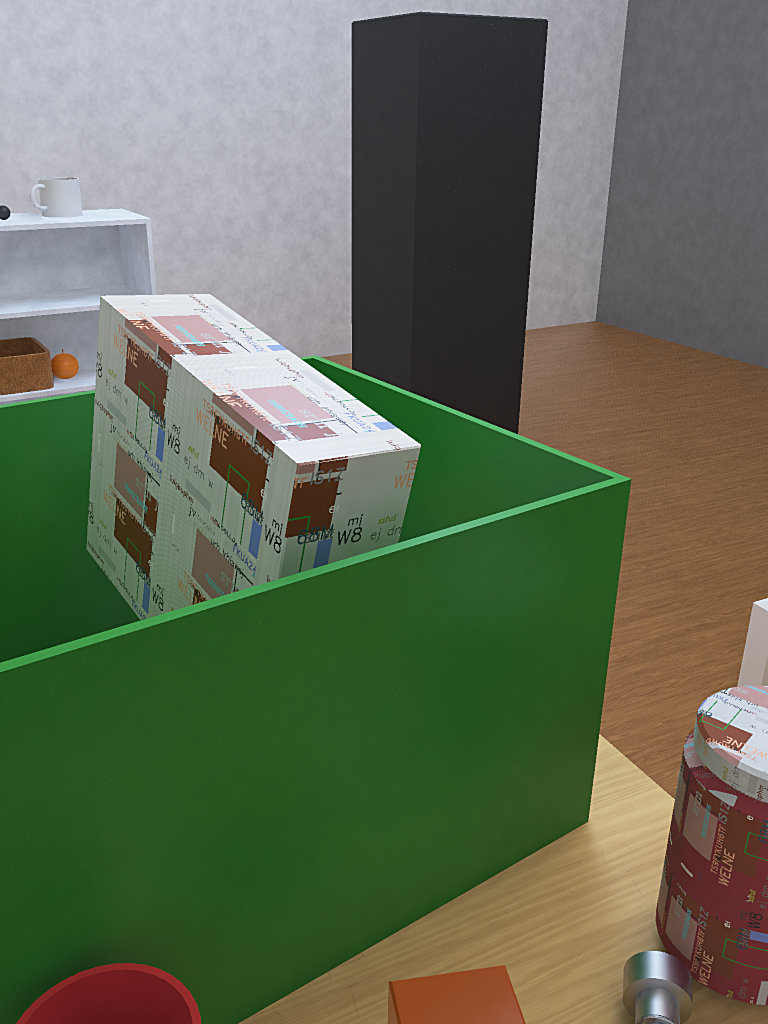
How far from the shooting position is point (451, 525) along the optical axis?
0.602 m

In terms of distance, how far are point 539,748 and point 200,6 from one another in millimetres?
3874

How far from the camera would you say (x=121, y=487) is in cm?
54.3

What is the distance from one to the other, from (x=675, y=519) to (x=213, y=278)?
229.2cm

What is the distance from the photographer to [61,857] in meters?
0.351

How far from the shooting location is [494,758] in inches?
19.29

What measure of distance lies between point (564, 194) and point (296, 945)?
4.917 m

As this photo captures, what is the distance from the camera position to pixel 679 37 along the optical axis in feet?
14.669

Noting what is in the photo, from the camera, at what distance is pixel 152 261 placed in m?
2.082

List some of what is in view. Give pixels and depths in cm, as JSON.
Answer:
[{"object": "box", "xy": [227, 457], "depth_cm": 43.9}]

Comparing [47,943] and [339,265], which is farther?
[339,265]

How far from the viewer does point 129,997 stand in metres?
0.365

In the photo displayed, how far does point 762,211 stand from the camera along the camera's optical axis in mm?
4272

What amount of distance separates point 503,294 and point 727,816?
2158 mm

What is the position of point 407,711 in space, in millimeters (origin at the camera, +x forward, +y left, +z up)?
(438, -11, -92)

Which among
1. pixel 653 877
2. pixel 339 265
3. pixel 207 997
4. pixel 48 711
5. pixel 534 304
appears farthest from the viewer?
pixel 534 304

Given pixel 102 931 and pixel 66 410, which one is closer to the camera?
pixel 102 931

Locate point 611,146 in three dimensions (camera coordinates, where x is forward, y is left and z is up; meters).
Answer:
(4.948, -1.186, 1.905)
